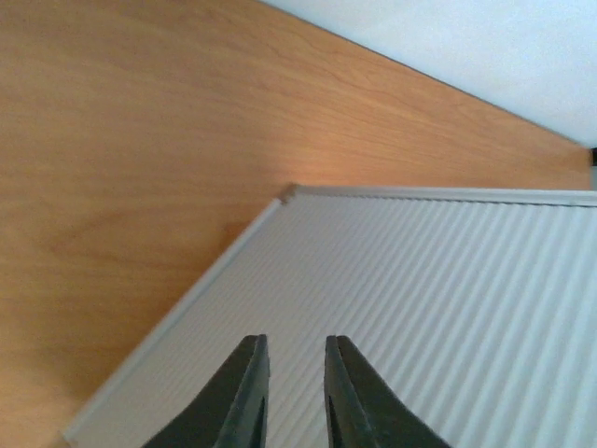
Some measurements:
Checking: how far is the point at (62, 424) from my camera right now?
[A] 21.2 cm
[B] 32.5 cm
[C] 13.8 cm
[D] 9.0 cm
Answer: [A]
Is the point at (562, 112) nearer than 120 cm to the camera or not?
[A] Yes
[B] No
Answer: [A]
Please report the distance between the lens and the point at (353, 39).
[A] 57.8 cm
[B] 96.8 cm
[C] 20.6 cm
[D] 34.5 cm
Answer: [D]
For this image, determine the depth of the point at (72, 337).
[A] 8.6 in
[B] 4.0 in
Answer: [A]
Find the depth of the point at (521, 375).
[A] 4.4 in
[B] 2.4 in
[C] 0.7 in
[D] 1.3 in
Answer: [A]
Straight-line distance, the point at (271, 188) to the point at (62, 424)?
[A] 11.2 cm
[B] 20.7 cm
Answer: [B]
